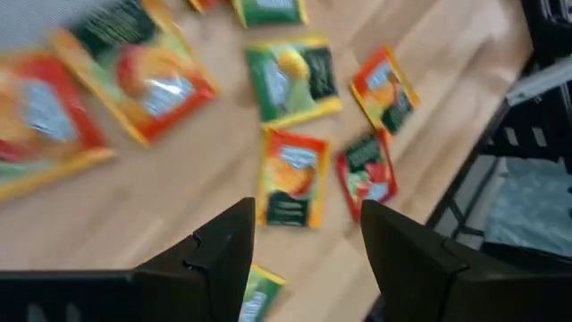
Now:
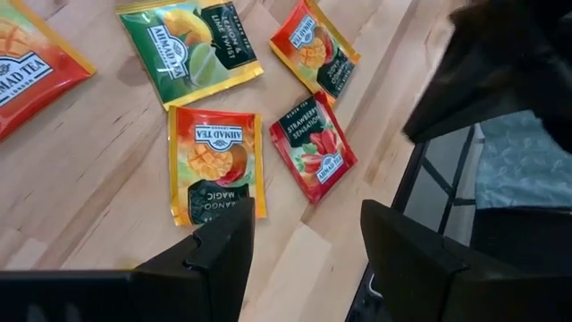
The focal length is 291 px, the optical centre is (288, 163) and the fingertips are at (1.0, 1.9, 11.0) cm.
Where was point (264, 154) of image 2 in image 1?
[327, 176]
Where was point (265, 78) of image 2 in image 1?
[341, 111]
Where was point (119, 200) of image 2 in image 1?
[216, 197]
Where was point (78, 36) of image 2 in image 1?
[212, 64]
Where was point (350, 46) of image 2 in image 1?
[413, 90]
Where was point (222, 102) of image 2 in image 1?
[305, 128]
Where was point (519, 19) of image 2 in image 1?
out of view
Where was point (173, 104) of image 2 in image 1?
[270, 126]
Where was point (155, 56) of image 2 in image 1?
[264, 86]
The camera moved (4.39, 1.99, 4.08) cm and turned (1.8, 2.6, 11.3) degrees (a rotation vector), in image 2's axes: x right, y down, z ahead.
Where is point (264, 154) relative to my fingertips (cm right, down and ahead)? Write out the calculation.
Match in image 1: (327, 176)
Lens distortion: small
With the camera's turn undone = (327, 176) rotated by (-1.8, -2.6, -11.3) degrees = (316, 178)
Disparity in x = 316 - 264 = 52 px
Pixels from centre = 316 - 288 = 28 px
Depth = (focal length · move right - pixels from centre · move ahead) / disparity = (291 · 4.39 - 28 · 4.08) / 52 = (1277.49 - 114.24) / 52 = 1163.25 / 52 = 22.4 cm
Right of the camera = (x - centre x) · depth / focal length = (264 - 288) · 22.4 / 291 = -1.8 cm
Down from the camera = (y - centre y) · depth / focal length = (154 - 163) · 22.4 / 291 = -0.7 cm
From the fingertips = (right, down, depth) - fingertips = (-1.8, -0.7, 22.4) - (1.0, 1.9, 11.0) = (-2.8, -2.6, 11.4) cm
Would the fingertips close on that exact spot? no
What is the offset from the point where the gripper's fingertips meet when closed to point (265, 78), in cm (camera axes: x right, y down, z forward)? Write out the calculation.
Match in image 1: (341, 111)
Lens distortion: small
With the camera's turn undone = (341, 111) rotated by (-1.8, -2.6, -11.3) degrees = (317, 113)
Disparity in x = 317 - 265 = 52 px
Pixels from centre = 317 - 288 = 29 px
Depth = (focal length · move right - pixels from centre · move ahead) / disparity = (291 · 4.39 - 29 · 4.08) / 52 = (1277.49 - 118.32) / 52 = 1159.17 / 52 = 22.3 cm
Right of the camera = (x - centre x) · depth / focal length = (265 - 288) · 22.3 / 291 = -1.8 cm
Down from the camera = (y - centre y) · depth / focal length = (78 - 163) · 22.3 / 291 = -6.5 cm
From the fingertips = (right, down, depth) - fingertips = (-1.8, -6.5, 22.3) - (1.0, 1.9, 11.0) = (-2.8, -8.4, 11.3) cm
Would the fingertips close on that exact spot? no
